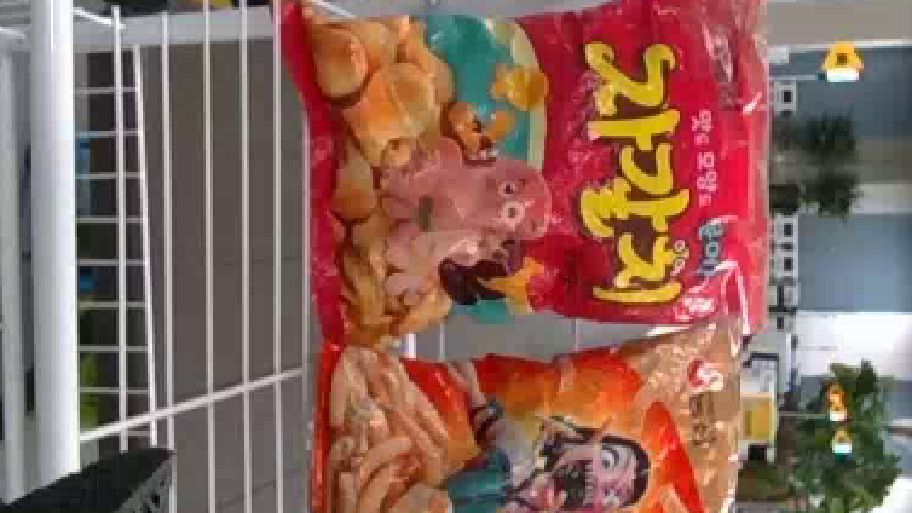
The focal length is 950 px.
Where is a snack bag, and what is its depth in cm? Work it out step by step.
Location: (535, 163)
Edge pixels: (311, 182), (765, 151)
Size in pixels = √((765 - 311)² + (182 - 151)²) = 455 px
Real size ≈ 21.4 cm
Depth = focal length · real size / size in pixels = 950 · 21.4 / 455 = 44.7 cm
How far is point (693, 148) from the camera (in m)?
0.435
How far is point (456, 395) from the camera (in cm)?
44.4
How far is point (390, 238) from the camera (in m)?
0.427
